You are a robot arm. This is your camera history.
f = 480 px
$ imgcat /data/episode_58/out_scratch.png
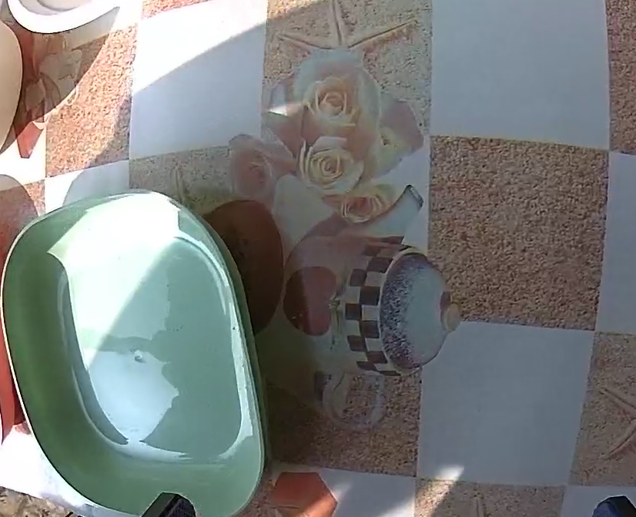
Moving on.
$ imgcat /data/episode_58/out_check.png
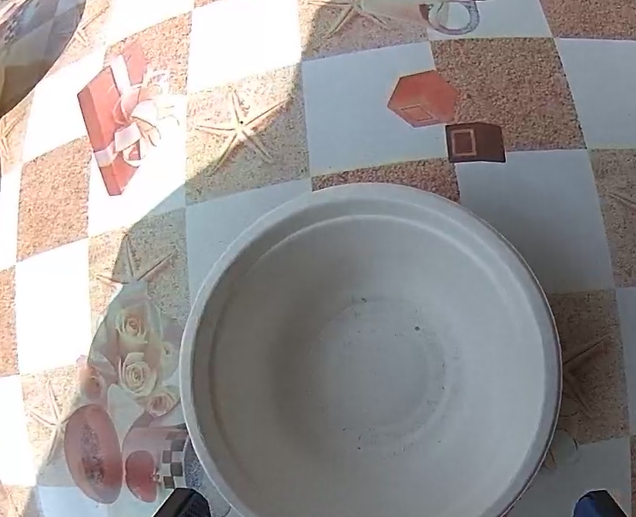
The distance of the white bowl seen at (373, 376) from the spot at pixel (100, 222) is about 16.7 cm.
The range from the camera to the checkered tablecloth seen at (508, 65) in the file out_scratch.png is 17.2 cm.
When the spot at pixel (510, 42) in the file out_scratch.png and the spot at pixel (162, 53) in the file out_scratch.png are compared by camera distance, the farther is the spot at pixel (162, 53) in the file out_scratch.png.
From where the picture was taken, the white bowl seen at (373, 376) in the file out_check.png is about 19.1 cm away.
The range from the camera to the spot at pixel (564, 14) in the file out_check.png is 20.6 cm.
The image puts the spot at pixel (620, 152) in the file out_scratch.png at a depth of 16.1 cm.
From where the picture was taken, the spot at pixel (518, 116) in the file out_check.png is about 20.0 cm away.
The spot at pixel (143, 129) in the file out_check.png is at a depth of 24.6 cm.
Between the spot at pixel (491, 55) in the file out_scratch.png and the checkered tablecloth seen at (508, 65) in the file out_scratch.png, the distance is 0.8 cm.
